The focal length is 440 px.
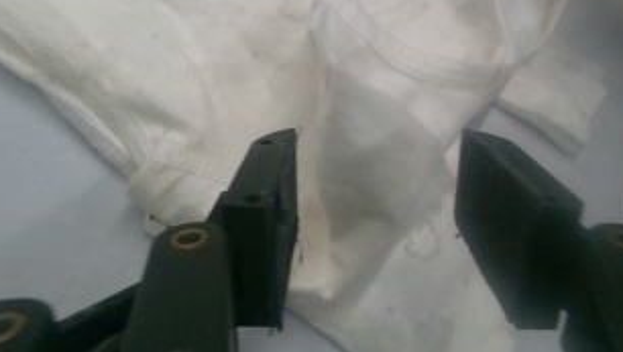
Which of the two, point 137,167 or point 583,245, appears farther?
point 137,167

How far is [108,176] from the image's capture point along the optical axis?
140 mm

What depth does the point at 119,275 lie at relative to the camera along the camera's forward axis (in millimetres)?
128

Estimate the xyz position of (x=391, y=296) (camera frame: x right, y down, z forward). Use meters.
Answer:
(0.027, 0.040, 0.149)

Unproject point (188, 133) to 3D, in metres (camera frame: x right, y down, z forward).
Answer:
(-0.041, -0.014, 0.149)

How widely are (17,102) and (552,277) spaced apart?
0.507ft

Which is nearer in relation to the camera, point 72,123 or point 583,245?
point 583,245

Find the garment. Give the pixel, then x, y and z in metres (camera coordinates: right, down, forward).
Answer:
(208,39), at (-0.040, -0.054, 0.175)

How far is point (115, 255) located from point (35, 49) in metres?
0.077

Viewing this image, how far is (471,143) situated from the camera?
0.099 metres

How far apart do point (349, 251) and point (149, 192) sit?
0.061m

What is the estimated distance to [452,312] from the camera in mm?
153

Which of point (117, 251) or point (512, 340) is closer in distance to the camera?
point (117, 251)

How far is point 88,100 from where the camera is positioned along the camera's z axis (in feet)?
0.489

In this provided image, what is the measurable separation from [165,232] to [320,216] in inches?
2.63

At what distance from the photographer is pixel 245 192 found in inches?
3.20

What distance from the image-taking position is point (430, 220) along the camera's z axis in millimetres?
166

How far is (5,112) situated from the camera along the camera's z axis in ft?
0.454
